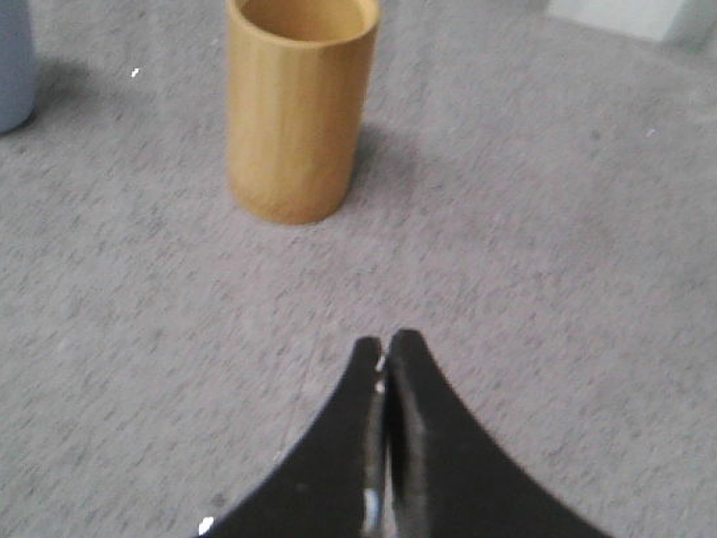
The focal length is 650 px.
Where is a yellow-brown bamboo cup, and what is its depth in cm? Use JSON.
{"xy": [302, 23], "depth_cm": 38.7}
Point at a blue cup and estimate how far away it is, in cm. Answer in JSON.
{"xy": [0, 49], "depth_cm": 37.4}
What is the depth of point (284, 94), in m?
0.336
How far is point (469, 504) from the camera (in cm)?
6.5
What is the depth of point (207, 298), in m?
0.355
